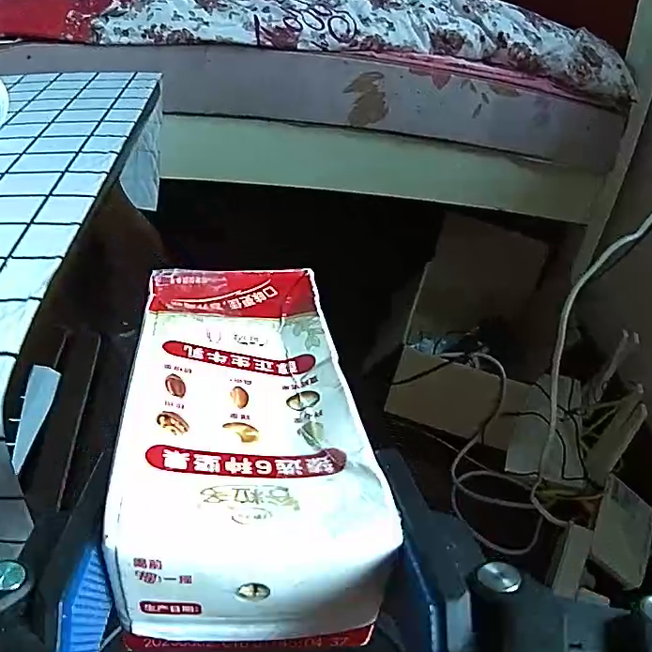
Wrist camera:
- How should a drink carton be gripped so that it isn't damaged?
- Gently by its sides, without crushing it.
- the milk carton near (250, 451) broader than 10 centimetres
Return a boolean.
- False
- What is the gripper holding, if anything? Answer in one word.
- Carton
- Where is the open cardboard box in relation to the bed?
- The open cardboard box is on the floor, partly under the bed.
